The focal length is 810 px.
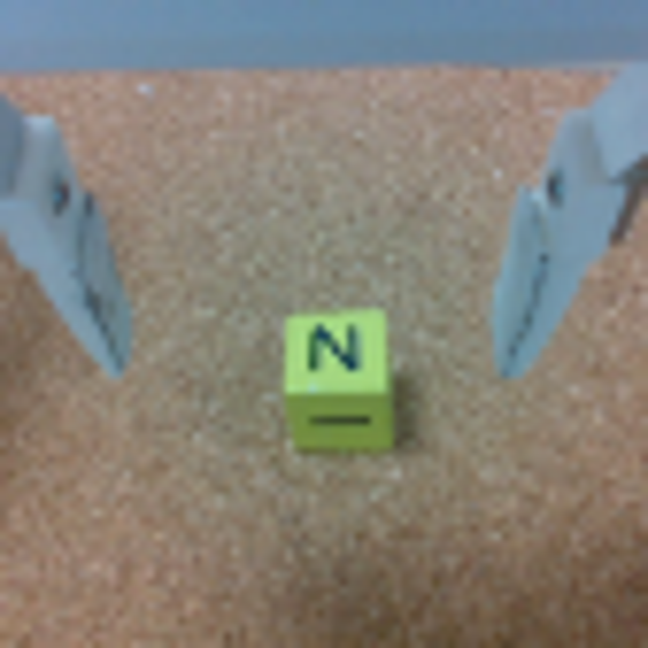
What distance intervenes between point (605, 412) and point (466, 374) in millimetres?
50

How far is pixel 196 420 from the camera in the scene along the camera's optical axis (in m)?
0.30

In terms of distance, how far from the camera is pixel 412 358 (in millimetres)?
311

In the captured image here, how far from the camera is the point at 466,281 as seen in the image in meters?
0.34

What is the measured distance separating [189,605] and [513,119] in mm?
277

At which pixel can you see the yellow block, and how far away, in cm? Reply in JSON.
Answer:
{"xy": [343, 381], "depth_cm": 26.3}

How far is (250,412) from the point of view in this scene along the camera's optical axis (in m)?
0.30

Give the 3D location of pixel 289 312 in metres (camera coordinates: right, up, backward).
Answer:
(-0.017, 0.005, -0.331)

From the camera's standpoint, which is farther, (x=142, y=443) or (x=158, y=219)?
(x=158, y=219)

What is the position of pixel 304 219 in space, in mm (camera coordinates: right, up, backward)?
(-12, 48, -368)

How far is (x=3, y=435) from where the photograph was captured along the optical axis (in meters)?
0.30

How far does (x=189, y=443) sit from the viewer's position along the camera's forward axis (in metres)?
0.29

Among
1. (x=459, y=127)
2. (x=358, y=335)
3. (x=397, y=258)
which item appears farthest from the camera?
(x=459, y=127)

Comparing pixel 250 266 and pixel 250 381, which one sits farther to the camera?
pixel 250 266

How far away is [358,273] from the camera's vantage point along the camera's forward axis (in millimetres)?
343

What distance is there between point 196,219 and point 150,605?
0.595 feet

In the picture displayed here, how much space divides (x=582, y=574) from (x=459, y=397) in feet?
0.24

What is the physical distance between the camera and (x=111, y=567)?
0.862ft
